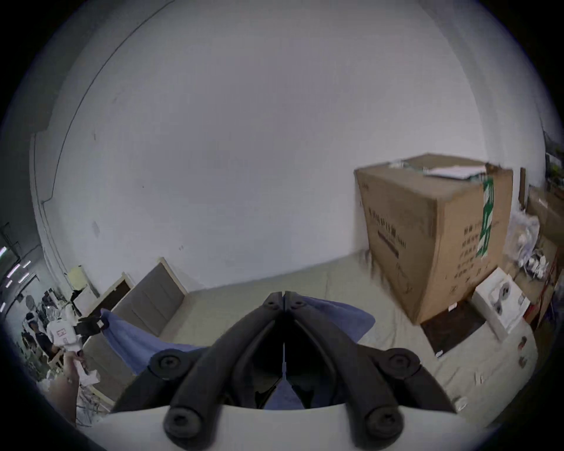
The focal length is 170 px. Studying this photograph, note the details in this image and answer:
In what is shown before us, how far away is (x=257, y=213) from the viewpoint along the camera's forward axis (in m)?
0.956

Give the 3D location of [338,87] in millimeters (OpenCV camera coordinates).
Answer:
(300, -726, 648)

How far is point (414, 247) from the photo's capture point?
0.419 meters

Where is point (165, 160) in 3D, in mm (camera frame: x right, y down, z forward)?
(-758, -426, 863)

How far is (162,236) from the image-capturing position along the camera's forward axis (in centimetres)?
108.6

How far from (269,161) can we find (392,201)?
62.1 centimetres

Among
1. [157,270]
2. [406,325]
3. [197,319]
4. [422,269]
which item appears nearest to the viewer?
[422,269]

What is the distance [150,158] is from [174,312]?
3.833ft

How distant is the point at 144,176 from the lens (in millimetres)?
909

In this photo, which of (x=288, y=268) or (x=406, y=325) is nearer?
(x=406, y=325)

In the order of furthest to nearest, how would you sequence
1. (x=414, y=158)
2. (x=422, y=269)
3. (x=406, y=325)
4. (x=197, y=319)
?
(x=197, y=319) > (x=414, y=158) > (x=406, y=325) > (x=422, y=269)

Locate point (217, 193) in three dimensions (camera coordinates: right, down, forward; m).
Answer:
(-0.381, -0.189, 0.929)

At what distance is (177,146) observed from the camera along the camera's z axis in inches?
32.51

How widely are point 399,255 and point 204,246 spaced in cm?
113.3

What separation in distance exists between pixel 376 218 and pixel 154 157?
4.557 ft

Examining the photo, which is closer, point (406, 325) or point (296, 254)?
point (406, 325)

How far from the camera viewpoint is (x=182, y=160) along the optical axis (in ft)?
2.822

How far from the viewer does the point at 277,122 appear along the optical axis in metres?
0.756

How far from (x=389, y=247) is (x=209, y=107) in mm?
1168

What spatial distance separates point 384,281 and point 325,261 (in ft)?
1.374

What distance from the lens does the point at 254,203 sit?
937mm

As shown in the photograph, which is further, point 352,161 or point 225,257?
point 225,257

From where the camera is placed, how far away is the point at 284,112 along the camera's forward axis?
2.407ft
